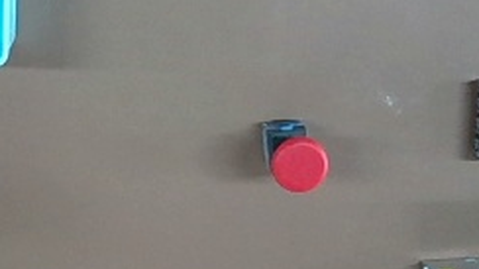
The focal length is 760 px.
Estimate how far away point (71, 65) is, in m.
0.58
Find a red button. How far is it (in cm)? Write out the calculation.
Pixel: (299, 161)
Opposite edges: (271, 164), (328, 164)
Size in the image = 328 - 271 = 57 px
True size ~ 3.8 cm
Distance = focal length * true size / size in the image = 760 * 3.8 / 57 = 50.7 cm
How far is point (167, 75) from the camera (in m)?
0.58
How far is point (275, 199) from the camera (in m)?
0.60
